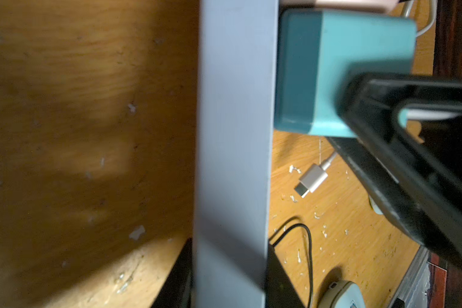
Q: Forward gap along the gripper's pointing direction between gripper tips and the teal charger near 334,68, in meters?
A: 0.007
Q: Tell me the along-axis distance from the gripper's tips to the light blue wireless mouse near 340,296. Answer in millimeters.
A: 47
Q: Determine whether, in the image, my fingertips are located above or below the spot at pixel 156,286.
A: above
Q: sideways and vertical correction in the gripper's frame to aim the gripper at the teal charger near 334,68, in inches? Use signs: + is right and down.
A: [1.5, -3.0]
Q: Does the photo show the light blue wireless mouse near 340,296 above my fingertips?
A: no
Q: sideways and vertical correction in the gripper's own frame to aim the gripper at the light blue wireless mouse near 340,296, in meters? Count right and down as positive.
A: [0.115, 0.137]
